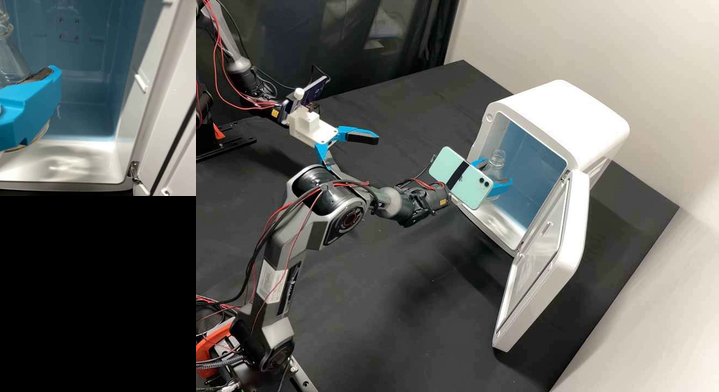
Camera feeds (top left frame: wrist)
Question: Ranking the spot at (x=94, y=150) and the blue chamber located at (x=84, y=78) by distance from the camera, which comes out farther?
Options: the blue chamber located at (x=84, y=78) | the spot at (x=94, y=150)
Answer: the blue chamber located at (x=84, y=78)

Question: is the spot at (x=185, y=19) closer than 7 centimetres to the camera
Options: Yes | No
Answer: No

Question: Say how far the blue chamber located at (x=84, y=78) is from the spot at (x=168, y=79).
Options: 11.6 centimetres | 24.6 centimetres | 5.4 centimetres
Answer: 24.6 centimetres

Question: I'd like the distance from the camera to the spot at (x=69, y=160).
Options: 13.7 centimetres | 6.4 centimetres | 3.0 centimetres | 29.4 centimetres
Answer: 29.4 centimetres

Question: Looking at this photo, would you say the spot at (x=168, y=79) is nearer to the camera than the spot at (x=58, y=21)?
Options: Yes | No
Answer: Yes

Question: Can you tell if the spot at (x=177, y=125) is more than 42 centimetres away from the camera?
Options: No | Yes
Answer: No

